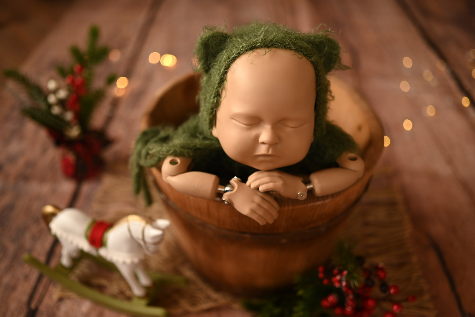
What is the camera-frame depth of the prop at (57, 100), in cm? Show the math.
Opposite edges: (16, 69), (72, 178)
Actual span across the view ≈ 18.5 cm
Span in pixels = √((72 - 16)² + (178 - 69)²) = 123 px
Focal length ≈ 460 px
Distance = focal length × actual span / span in pixels = 460 × 18.5 / 123 = 69.2 cm
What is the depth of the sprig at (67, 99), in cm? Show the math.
Opposite edges: (29, 117), (114, 74)
Actual span across the view ≈ 14.1 cm
Span in pixels = √((114 - 29)² + (117 - 74)²) = 95 px
Distance = focal length × actual span / span in pixels = 460 × 14.1 / 95 = 68.3 cm
